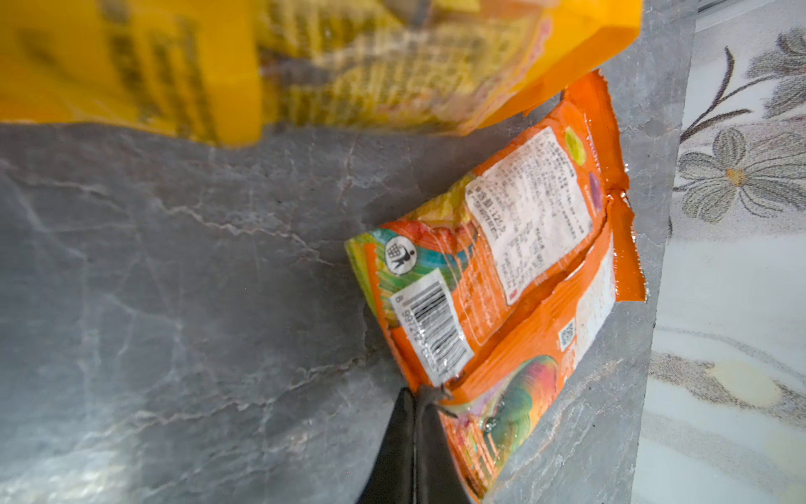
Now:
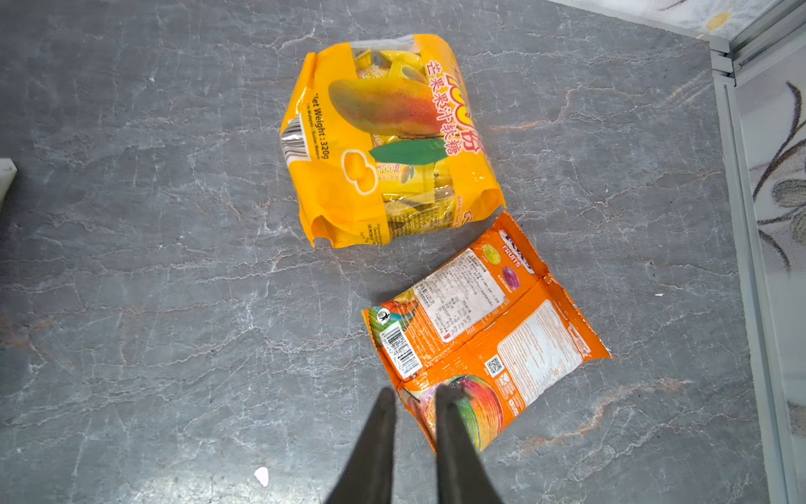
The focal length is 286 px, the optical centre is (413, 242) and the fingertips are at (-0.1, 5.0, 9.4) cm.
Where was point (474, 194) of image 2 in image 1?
[582, 31]
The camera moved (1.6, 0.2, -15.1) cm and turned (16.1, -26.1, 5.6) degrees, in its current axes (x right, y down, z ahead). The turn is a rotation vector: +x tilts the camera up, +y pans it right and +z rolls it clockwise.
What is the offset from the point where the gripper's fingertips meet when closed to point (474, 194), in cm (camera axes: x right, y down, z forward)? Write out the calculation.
Same point in image 1: (582, 31)
Lens distortion: small
With the camera's turn undone = (582, 31) rotated by (-16.1, 26.1, -5.6) degrees = (743, 51)
Parallax in x = 743 - 474 = 269 px
Pixels from centre = 743 - 413 = 330 px
Depth = (focal length * move right - pixels from centre * move ahead) / parallax = (286 * 1.6 - 330 * (-15.1)) / 269 = (457.6 - (-4983)) / 269 = 5440.6 / 269 = 20.2 cm
Right of the camera: about 4.3 cm
Down from the camera: about -3.2 cm
From the fingertips = (right, down, depth) - fingertips = (4.3, -3.2, 20.2) - (-0.1, 5.0, 9.4) = (4.4, -8.2, 10.8) cm
Between the fingers? no
